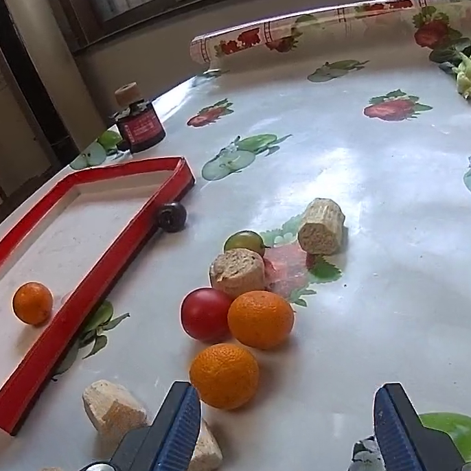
What's the grasp width for the orange at (225, 369)? (Unit: mm) about 35 mm
Looking at this photo, is the red-rimmed white tray at (76, 239) or the tomato at (206, 304) farther from where the picture was taken? the red-rimmed white tray
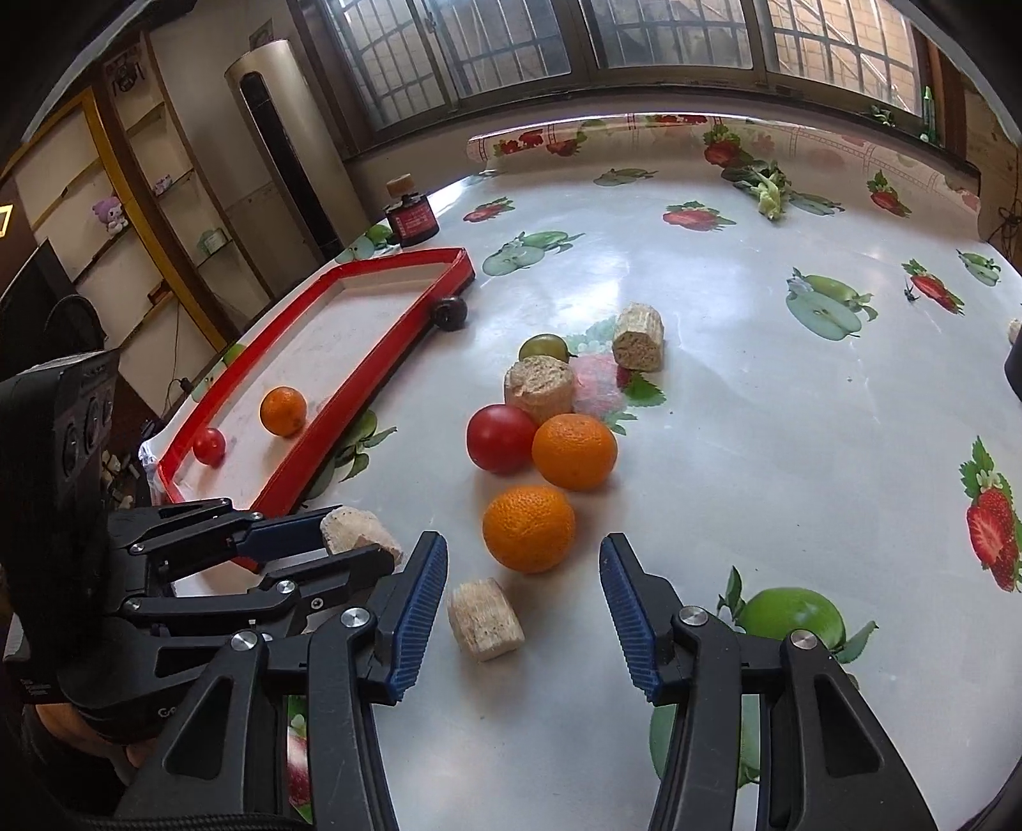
Looking at this photo, is the red-rimmed white tray at (342, 335) or the green fruit at (775, 613) farther from where the picture was taken? the red-rimmed white tray
